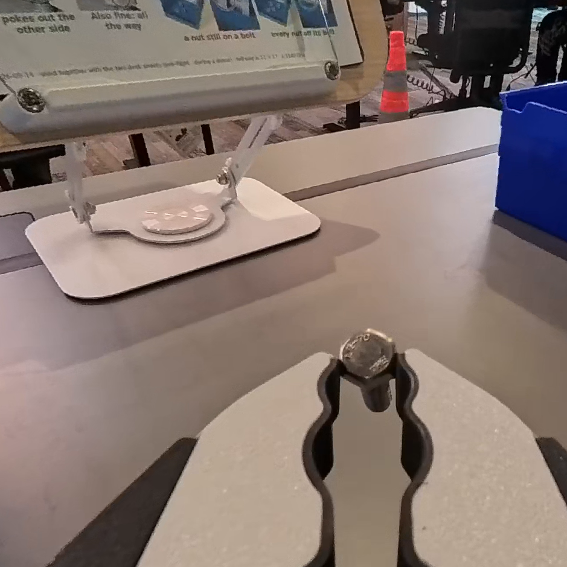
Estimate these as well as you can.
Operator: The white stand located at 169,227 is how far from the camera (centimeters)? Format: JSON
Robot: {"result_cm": 47.2}
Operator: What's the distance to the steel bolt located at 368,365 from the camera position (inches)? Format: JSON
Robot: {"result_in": 5.0}
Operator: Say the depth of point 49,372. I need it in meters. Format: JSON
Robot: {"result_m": 0.326}
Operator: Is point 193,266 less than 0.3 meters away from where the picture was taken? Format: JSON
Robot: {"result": false}
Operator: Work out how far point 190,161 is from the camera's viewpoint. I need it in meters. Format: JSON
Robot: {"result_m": 0.655}
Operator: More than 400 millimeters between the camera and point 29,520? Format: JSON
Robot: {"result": false}
